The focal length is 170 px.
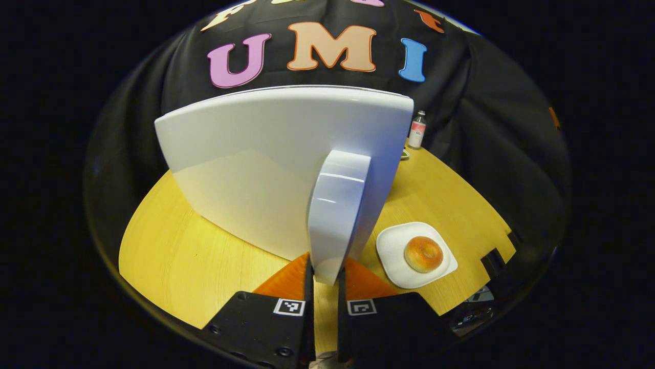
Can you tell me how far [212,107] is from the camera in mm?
83

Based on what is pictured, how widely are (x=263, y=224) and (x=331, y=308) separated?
15.9 centimetres

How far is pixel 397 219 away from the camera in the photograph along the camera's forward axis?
310mm

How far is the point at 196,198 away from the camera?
19.1 centimetres

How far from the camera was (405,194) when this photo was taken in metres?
0.374

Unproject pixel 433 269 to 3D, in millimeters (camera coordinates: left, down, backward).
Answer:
(-165, 145, -186)

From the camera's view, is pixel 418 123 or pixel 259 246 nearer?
pixel 259 246

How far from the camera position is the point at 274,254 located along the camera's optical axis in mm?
226

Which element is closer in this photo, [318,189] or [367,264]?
[318,189]

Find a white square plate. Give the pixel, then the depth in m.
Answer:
(394, 257), 0.233 m

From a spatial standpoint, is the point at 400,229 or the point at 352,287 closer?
the point at 352,287

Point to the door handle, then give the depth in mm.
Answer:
(334, 214), 65 mm

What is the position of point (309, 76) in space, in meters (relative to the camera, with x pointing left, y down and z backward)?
(0.071, -0.486, -0.491)

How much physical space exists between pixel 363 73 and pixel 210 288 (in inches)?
33.31

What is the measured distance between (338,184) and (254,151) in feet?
0.219

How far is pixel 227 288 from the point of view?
166mm

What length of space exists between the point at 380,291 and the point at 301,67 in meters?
0.711

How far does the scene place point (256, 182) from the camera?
0.118 metres

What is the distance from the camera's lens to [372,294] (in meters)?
0.074
